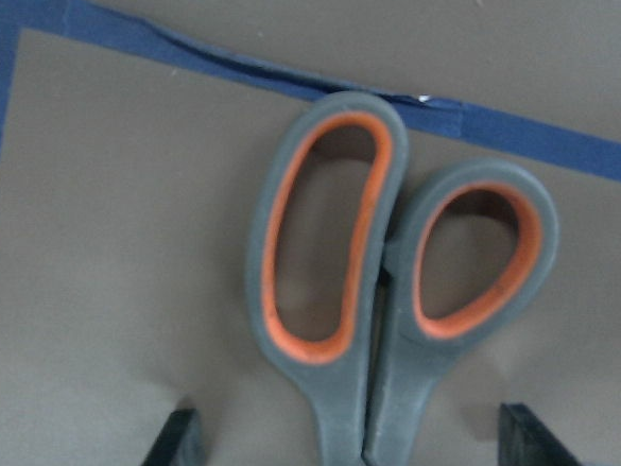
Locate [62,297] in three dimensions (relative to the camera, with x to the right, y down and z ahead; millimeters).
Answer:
(-67, 18, 133)

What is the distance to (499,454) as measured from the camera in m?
0.145

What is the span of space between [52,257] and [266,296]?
58mm

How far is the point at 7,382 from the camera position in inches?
5.33

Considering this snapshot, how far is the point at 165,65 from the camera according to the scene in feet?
0.412

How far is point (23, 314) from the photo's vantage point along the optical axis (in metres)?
0.133

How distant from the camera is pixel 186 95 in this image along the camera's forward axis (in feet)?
0.416

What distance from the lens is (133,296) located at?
134 mm

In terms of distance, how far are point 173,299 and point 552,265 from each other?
106 mm

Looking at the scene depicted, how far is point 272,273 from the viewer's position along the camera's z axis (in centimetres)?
13.3

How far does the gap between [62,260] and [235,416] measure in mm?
64

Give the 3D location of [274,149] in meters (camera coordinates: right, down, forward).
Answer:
(-0.010, -0.022, 0.130)

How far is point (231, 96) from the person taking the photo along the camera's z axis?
0.419 feet

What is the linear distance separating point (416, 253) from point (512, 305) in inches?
1.24

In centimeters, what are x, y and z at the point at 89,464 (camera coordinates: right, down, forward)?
(-6.3, 6.7, 14.0)

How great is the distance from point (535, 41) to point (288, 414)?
12.2 cm

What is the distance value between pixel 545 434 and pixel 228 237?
0.096 m

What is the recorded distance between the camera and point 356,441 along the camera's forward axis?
14.1cm
